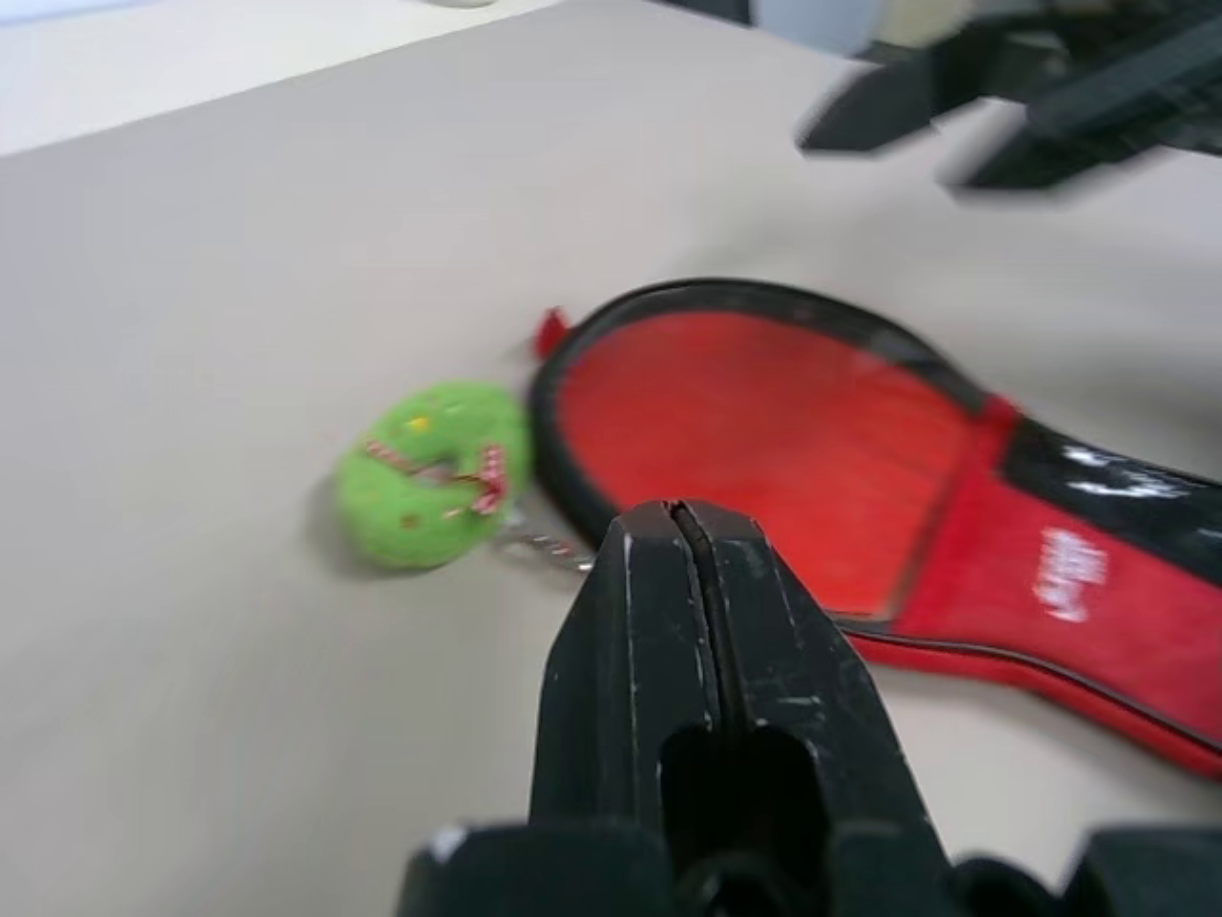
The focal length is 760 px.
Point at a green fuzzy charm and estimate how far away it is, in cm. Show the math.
Location: (430, 482)
Opposite edges: (348, 532), (524, 418)
Size in the image = sqrt((524 - 348)^2 + (532 - 418)^2) = 210 px
Physical size: about 6.8 cm
Distance from the camera = focal length * physical size / size in the image = 760 * 6.8 / 210 = 24.6 cm
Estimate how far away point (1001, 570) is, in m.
0.237
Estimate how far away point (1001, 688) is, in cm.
23.2
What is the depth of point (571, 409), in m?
0.268
